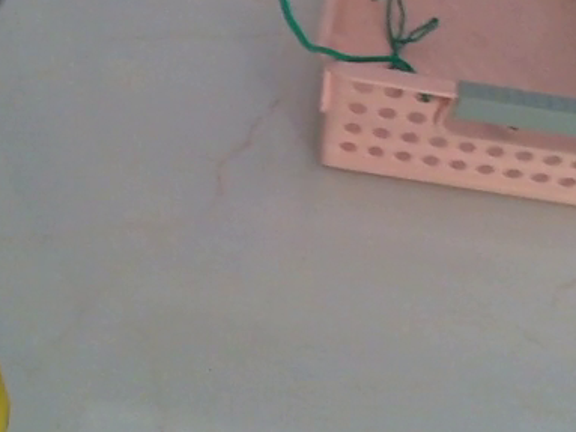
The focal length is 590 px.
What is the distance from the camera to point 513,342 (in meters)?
0.282

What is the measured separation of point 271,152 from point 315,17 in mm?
130

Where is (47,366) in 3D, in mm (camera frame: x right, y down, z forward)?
(-105, 65, 264)

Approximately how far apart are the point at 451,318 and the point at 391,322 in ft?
0.097

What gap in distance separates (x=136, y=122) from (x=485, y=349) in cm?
22.6

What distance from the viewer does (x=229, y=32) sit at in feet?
1.303

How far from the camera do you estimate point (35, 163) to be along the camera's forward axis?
1.070ft

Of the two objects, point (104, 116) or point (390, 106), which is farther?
point (104, 116)

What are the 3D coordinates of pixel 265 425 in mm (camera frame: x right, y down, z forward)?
(-9, 87, 255)

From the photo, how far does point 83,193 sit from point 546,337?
24.4cm

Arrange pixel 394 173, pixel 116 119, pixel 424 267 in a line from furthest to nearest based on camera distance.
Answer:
pixel 116 119
pixel 394 173
pixel 424 267

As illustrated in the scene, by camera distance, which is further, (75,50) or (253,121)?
(75,50)

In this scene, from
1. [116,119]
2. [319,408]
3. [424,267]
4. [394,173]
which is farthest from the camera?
[116,119]

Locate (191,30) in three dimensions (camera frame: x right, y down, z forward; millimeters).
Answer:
(-66, -127, 396)

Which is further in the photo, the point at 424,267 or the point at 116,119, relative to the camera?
the point at 116,119

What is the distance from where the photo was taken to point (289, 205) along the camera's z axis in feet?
1.047

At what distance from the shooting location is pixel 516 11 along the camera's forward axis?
0.423 meters

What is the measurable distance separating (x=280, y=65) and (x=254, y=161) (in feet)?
0.273

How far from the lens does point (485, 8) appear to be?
0.423 m

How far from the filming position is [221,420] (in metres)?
0.256

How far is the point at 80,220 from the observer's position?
1.008ft

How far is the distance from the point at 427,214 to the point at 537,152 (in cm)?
6.5

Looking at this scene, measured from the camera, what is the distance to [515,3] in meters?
0.429
